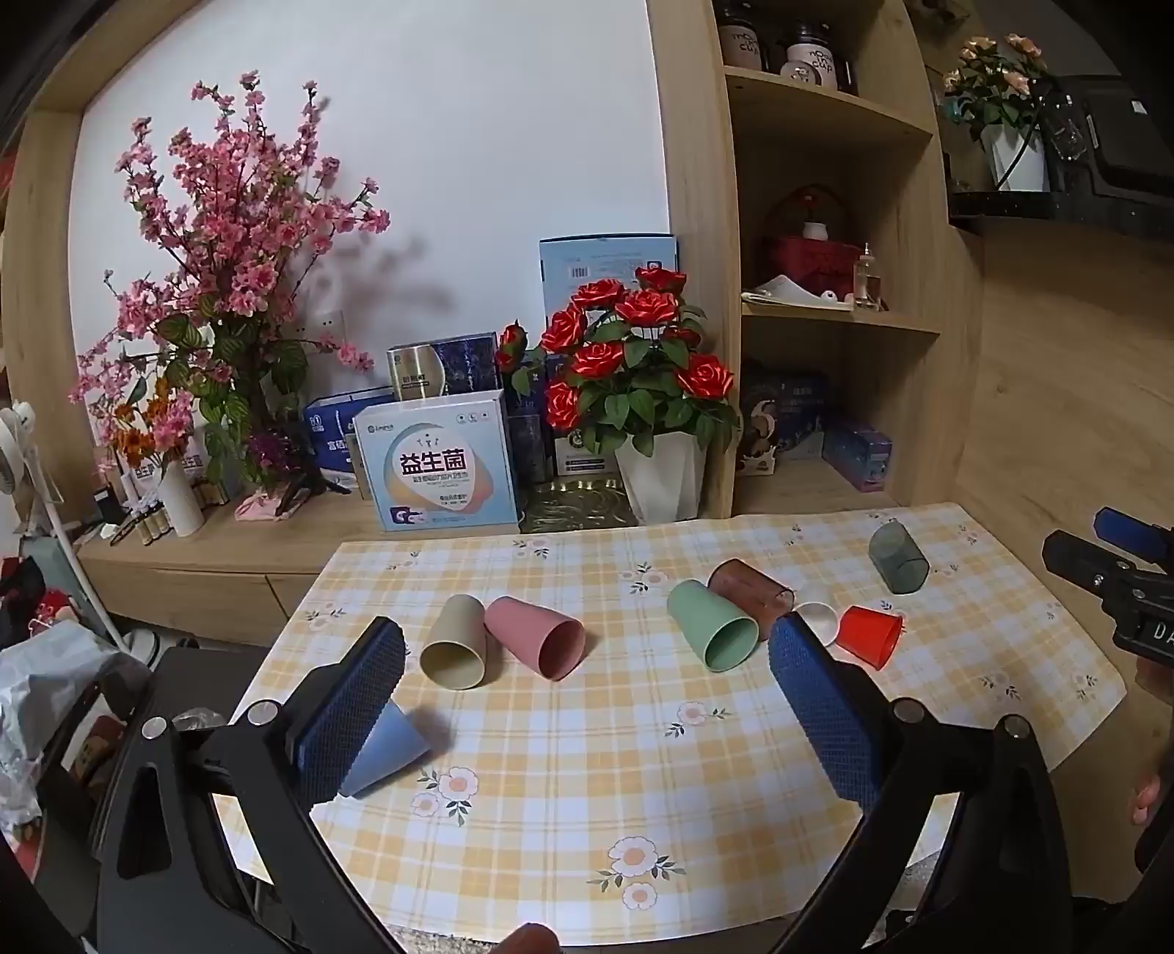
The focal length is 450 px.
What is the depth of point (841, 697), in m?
0.07
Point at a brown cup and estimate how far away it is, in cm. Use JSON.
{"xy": [735, 581], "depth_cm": 50.2}
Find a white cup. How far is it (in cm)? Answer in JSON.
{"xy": [813, 601], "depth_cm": 45.1}
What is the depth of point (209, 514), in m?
0.94
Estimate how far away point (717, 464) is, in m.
0.71
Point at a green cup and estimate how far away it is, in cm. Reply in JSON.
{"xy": [715, 627], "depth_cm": 42.9}
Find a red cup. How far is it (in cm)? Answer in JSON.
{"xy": [523, 621], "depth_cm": 46.5}
